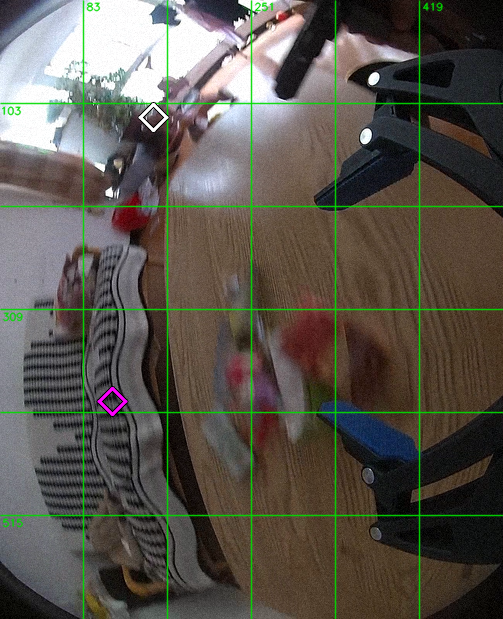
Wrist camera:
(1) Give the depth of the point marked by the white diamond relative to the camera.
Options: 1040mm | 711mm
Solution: 1040mm
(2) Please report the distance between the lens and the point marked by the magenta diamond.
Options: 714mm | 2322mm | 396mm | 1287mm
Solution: 714mm
